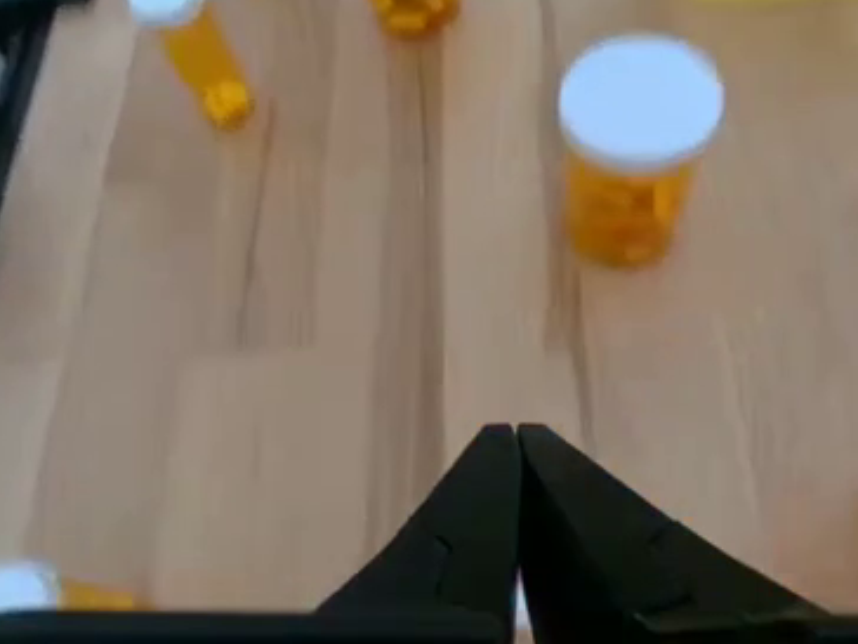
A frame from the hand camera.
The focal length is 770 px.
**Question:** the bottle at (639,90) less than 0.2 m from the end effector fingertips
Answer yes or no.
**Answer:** yes

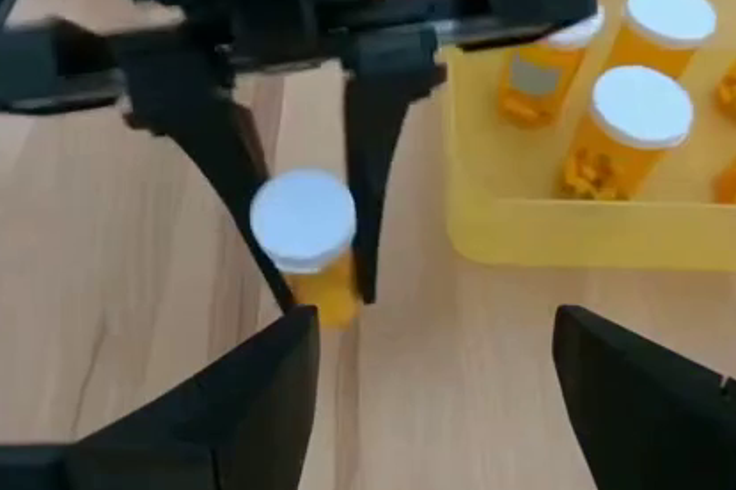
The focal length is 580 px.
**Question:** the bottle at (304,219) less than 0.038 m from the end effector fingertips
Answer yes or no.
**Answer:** no

